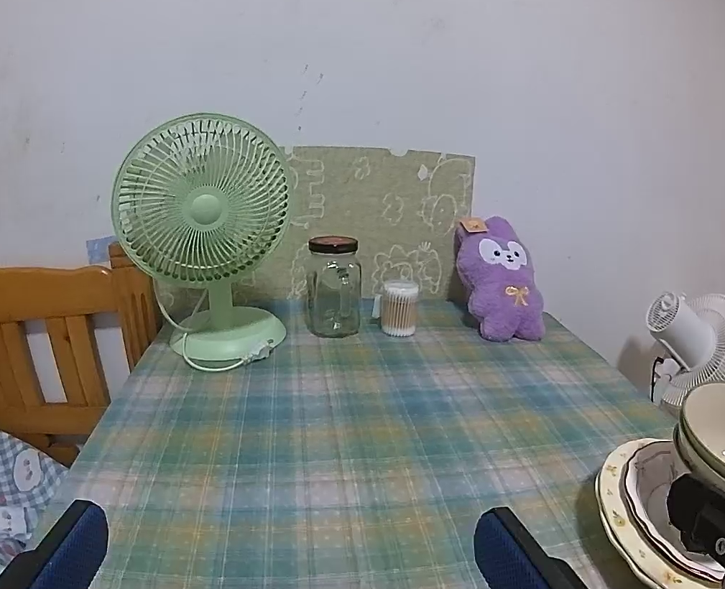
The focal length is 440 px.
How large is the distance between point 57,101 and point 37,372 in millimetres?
548

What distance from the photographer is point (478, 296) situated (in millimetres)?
699

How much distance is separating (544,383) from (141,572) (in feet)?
1.683

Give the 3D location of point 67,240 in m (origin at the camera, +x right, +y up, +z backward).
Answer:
(-0.524, 0.122, -0.672)

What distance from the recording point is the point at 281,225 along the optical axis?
541mm

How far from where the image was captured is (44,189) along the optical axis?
2.089ft

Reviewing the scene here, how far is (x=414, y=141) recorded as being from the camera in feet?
2.397

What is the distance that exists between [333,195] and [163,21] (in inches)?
17.10

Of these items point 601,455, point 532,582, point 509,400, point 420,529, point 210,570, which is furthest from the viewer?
point 509,400

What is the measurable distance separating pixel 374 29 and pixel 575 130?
416 mm

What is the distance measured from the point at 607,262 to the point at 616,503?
0.702 metres

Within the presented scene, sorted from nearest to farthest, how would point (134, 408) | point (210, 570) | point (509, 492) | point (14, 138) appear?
point (210, 570), point (509, 492), point (134, 408), point (14, 138)

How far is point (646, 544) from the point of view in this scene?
0.232 meters

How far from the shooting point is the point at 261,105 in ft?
2.209

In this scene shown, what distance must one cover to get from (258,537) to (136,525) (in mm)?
102

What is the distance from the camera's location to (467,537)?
0.980 ft

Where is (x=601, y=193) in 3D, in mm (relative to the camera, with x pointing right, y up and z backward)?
(496, 226, -805)

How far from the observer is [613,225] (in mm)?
830

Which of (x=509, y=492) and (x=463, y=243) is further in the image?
(x=463, y=243)

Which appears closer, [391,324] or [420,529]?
[420,529]

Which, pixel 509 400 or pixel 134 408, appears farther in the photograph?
pixel 509 400

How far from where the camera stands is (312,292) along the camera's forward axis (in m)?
0.650

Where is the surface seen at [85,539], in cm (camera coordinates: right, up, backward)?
(-6.2, -5.4, -7.4)
